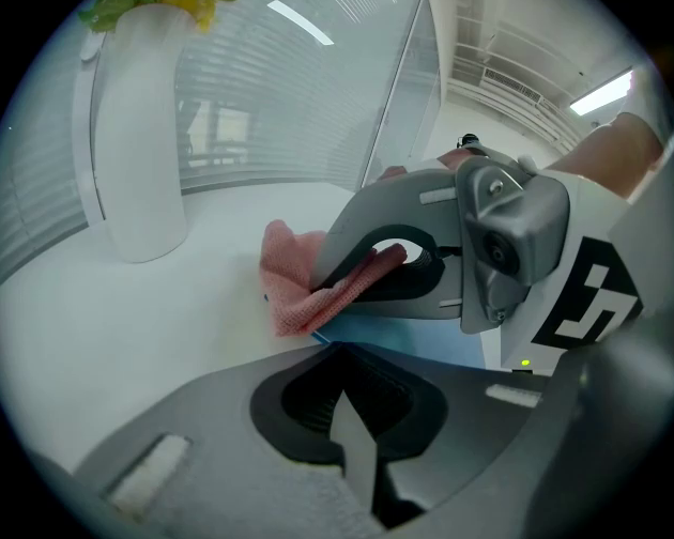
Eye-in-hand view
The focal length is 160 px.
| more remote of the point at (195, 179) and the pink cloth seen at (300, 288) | point at (195, 179) |
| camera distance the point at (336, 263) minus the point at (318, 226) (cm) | -16.7 |
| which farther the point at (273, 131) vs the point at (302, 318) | point at (273, 131) |
